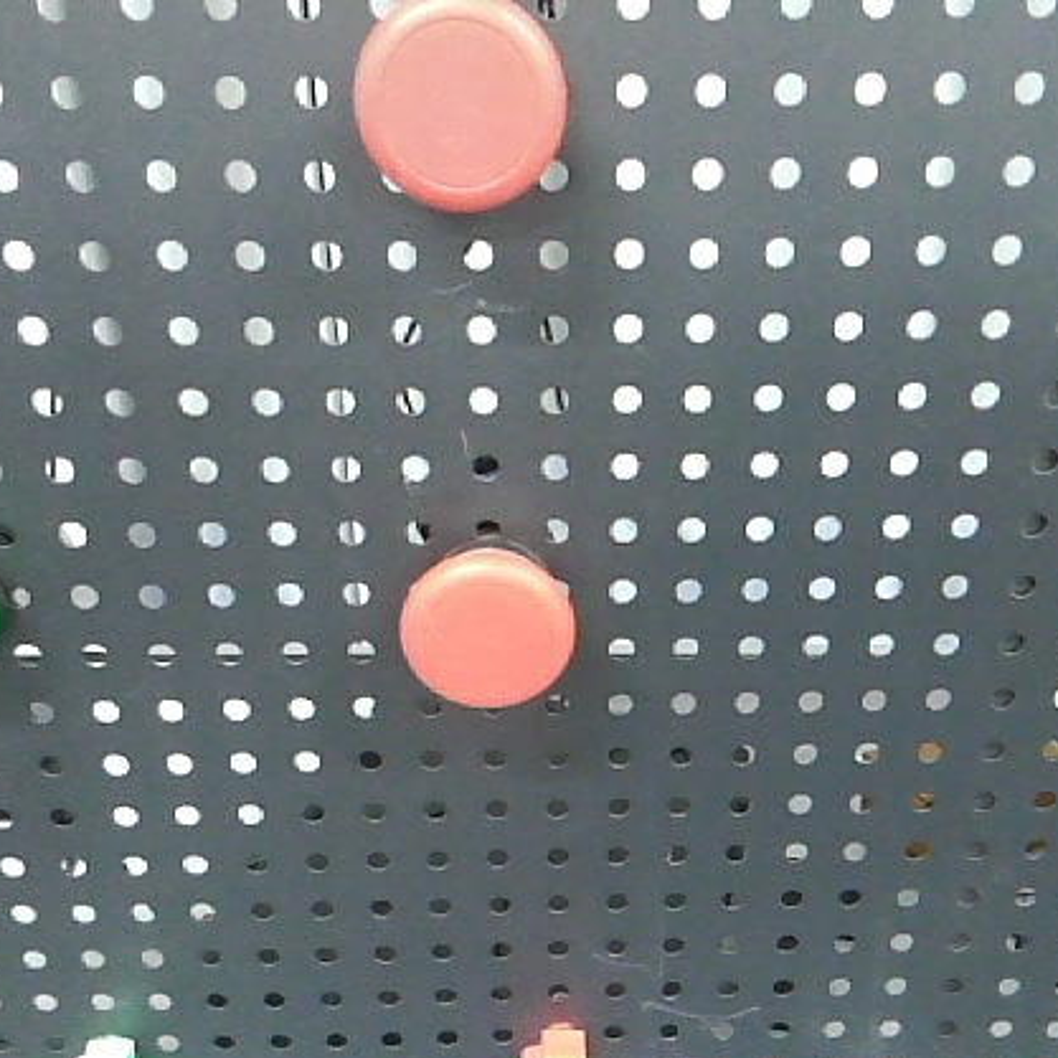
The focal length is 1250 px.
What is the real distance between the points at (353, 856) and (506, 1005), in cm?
6.6
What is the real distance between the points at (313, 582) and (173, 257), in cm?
7.8
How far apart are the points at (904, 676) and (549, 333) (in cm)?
12.1
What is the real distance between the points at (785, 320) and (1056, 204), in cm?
6.0
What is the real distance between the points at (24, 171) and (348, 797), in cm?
16.2
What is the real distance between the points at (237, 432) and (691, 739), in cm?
13.2
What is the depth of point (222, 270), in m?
0.262
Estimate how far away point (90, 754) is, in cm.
31.4
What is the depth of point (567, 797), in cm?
32.2
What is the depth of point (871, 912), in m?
0.344
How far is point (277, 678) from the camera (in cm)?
30.4
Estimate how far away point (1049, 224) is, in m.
0.261
